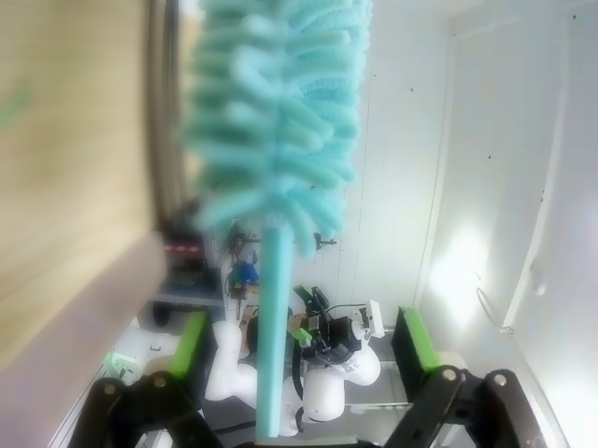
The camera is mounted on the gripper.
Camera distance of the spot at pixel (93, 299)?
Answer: 0.63 m
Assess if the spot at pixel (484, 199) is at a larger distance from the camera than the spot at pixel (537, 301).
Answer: yes
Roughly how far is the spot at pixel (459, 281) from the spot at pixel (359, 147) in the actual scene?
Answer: 1.62 m
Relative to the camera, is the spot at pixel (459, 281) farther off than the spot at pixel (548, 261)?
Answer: yes
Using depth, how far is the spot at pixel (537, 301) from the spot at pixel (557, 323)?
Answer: 0.23 m
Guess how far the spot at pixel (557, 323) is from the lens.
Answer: 1.46 m
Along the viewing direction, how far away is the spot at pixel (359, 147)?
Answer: 3.29 m
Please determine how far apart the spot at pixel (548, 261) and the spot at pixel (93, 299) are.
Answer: 2.11 m
